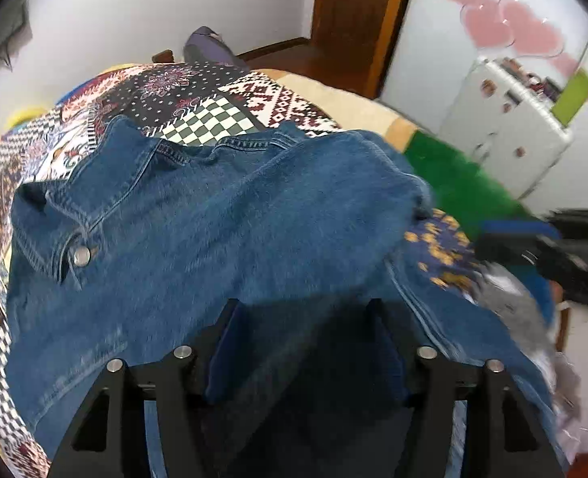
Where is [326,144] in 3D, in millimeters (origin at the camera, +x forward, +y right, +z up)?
(184, 25, 75)

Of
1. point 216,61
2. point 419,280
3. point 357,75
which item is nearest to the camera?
point 419,280

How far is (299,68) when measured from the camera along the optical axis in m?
1.421

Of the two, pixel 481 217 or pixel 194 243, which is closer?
pixel 194 243

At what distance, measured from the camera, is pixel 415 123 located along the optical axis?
1.000 m

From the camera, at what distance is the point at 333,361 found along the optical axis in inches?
4.55

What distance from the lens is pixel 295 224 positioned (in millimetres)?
151

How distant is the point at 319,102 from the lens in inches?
10.41

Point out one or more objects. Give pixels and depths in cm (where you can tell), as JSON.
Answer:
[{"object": "blue denim jacket", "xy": [208, 231], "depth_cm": 15.4}, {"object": "white cabinet", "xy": [510, 114]}, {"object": "patchwork quilt", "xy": [232, 98], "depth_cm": 26.7}]

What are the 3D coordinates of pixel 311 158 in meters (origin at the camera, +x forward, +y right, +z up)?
(0.178, 0.013, 0.060)

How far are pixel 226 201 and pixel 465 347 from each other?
17.7cm

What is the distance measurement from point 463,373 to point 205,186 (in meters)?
0.214

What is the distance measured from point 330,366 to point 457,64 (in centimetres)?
108.8

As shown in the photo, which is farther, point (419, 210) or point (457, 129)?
point (457, 129)

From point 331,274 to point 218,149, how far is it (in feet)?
0.522

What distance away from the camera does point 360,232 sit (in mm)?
145

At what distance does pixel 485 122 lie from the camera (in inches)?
19.75

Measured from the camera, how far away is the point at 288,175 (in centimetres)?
17.1
